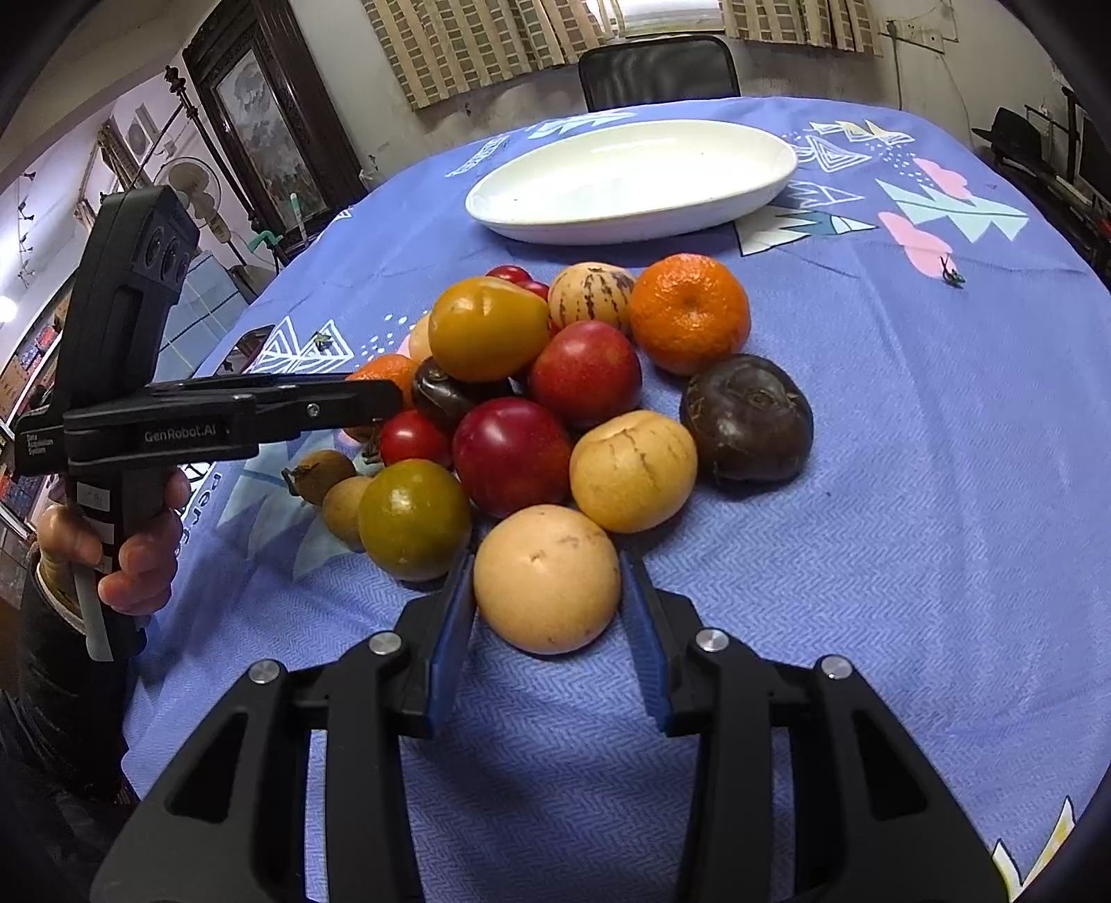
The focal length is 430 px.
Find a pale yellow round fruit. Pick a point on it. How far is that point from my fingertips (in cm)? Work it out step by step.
Where the fingertips would meet: at (554, 571), depth ~ 12.9 cm
Pale yellow round fruit: at (546, 578), depth ~ 10.2 cm
Ahead = object depth - fingertip depth = 10.2 - 12.9 = -2.7 cm
Right of the fingertips ~ -0.2 cm
Down from the fingertips ~ -0.6 cm
Distance = sqrt(ahead**2 + right**2 + down**2) = sqrt((-2.7)**2 + (-0.2)**2 + (-0.6)**2) = 2.8 cm
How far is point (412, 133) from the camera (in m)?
1.224
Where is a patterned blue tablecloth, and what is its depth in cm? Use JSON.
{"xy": [903, 486], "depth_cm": 10.6}
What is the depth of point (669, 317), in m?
0.139
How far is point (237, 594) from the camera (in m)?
0.165
